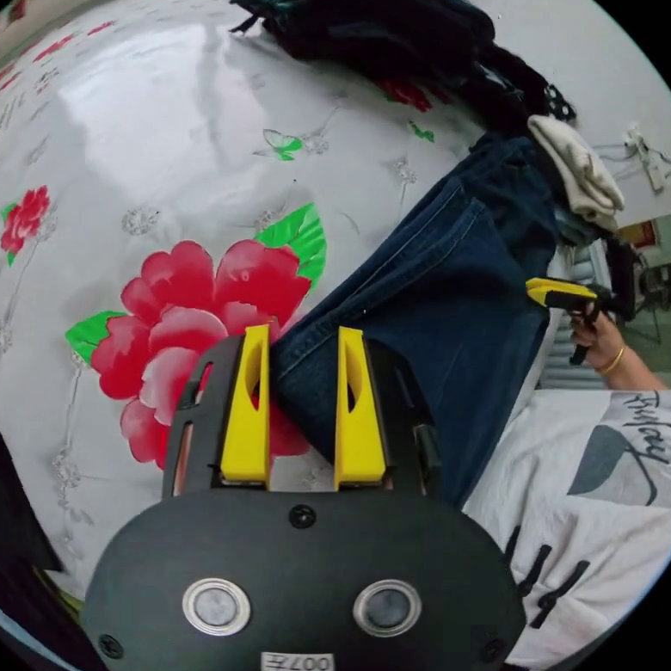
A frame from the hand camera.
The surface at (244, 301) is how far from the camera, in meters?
0.163 m.
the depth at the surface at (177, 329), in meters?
0.144 m.
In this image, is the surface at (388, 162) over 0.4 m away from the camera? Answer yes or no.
No.
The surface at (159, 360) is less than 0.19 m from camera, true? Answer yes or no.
Yes.
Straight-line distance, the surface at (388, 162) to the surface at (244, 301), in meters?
0.225 m.
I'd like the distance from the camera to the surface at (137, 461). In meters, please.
0.125 m.
